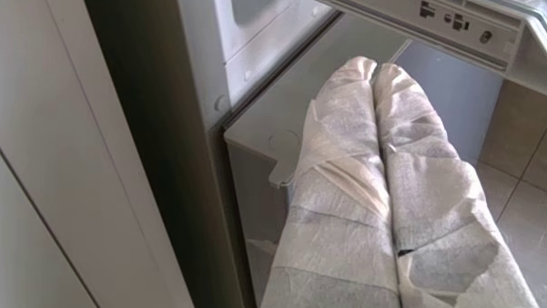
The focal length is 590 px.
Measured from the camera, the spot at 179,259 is 51.0 centimeters away.
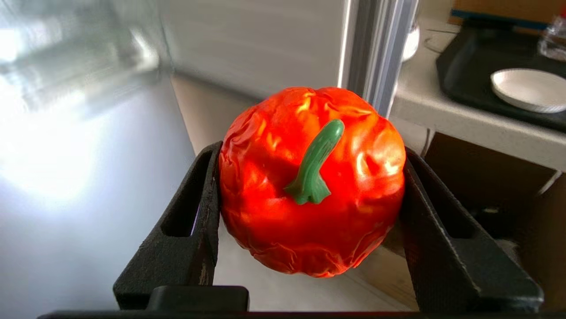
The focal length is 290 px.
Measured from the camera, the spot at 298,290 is 103.6 centimeters away.
